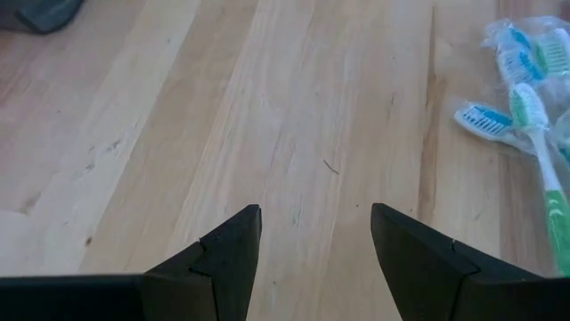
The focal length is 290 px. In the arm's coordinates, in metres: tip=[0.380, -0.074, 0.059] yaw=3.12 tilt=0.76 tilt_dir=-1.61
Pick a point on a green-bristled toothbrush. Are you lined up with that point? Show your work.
Green-bristled toothbrush: pixel (527, 106)
Spot straight below the gripper: (304, 240)
Error right in the image ≈ 0.127 m
Error up in the image ≈ 0.068 m
Image right, in the arm's axes = (cos(yaw), sin(yaw)) = (cos(3.12), sin(3.12)) = (-1.000, 0.022)
Image up, in the arm's axes = (-sin(yaw), cos(yaw)) = (-0.022, -1.000)
Move = error right × image right + error up × image up = 0.127 × (-1.000, 0.022) + 0.068 × (-0.022, -1.000) = (-0.128, -0.065) m
Goal = tip + move = (0.380, -0.074) + (-0.128, -0.065) = (0.252, -0.139) m
Distance to move = √((-0.128)² + (-0.065)²) = 0.144 m
Lined up (within 0.02 m)? 0.144 ≥ 0.02, so no
